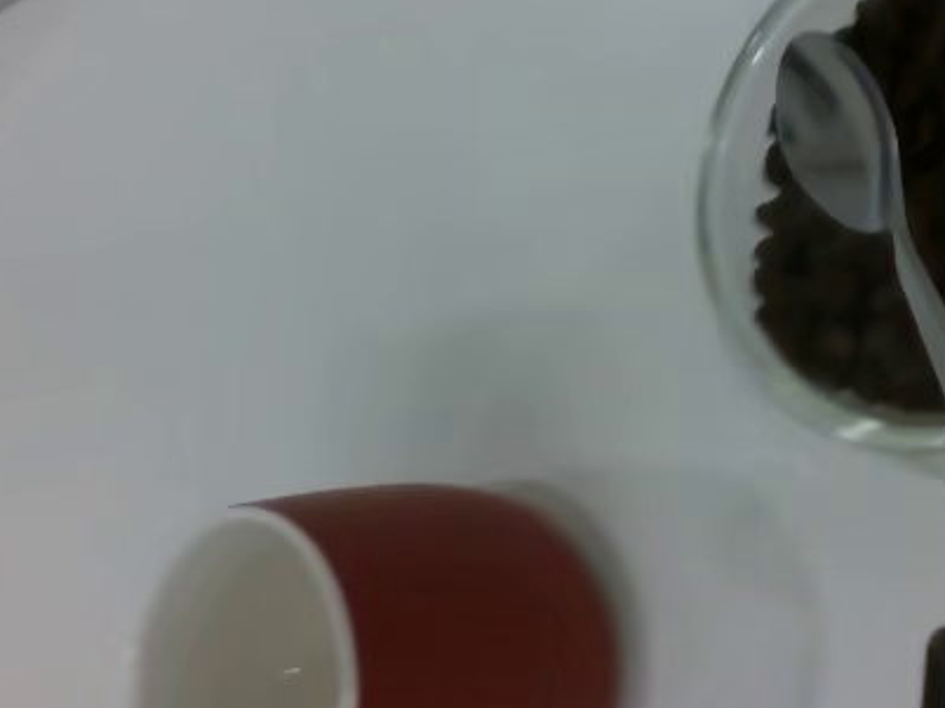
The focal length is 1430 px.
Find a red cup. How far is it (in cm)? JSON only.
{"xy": [379, 669], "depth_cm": 28.9}
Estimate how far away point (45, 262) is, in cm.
56.6
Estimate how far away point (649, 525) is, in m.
0.349
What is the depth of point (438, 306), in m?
0.411
